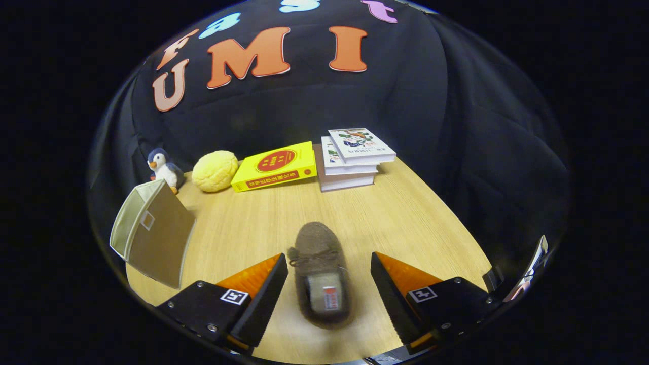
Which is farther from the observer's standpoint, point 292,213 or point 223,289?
point 292,213

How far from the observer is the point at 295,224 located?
14.35 inches

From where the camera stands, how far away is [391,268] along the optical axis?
0.106 meters

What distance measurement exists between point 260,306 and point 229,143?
2.587 ft

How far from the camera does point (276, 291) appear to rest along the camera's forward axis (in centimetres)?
9.8

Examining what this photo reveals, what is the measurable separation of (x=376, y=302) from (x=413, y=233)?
190 millimetres

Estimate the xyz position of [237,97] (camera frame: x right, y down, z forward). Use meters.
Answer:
(-0.381, -0.435, 0.509)

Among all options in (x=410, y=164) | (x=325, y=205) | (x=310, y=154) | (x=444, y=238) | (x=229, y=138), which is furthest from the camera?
(x=410, y=164)

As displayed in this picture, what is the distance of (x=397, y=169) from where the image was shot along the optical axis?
538 mm

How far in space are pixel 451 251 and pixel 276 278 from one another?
13.85 inches

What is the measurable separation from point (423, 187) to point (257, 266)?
1.600ft

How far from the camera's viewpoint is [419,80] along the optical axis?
52.8 cm

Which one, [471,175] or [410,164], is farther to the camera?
[410,164]

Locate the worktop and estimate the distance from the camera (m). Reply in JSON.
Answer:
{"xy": [395, 218], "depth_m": 0.363}

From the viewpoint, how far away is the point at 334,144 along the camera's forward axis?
1.837ft

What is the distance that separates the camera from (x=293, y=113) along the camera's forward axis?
2.001ft

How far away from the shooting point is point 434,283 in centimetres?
7.5

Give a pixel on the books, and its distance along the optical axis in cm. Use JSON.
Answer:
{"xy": [352, 156], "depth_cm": 43.1}

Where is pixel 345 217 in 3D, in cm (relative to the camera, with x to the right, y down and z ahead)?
(3.7, 7.4, 37.9)
